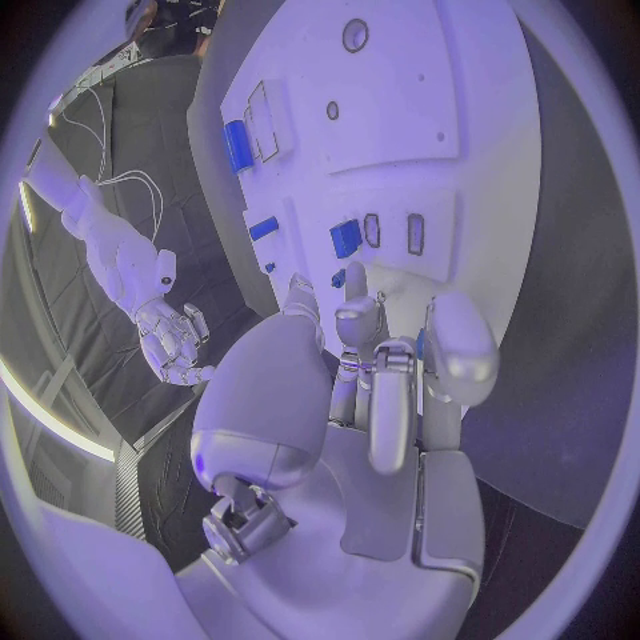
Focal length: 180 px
Prompt: how far away is the point at (243, 260) from the camera in this shot
(a) 23.1 centimeters
(b) 11.2 centimeters
(c) 47.4 centimeters
(d) 97.5 centimeters
Response: (c)

Prompt: Which object has the greater depth, the point at (330, 192) or the point at (347, 163)?
(a) the point at (347, 163)
(b) the point at (330, 192)
Response: (b)

Prompt: Tell which is farther away: the point at (323, 216) or the point at (224, 174).
(a) the point at (323, 216)
(b) the point at (224, 174)
Response: (b)

Prompt: I'm trying to tell which is farther from the camera, the point at (244, 188) or the point at (324, 156).
(a) the point at (324, 156)
(b) the point at (244, 188)
Response: (b)

Prompt: Next, the distance between the point at (244, 188) and the point at (323, 216).
(a) 34.8 centimeters
(b) 19.3 centimeters
Response: (b)

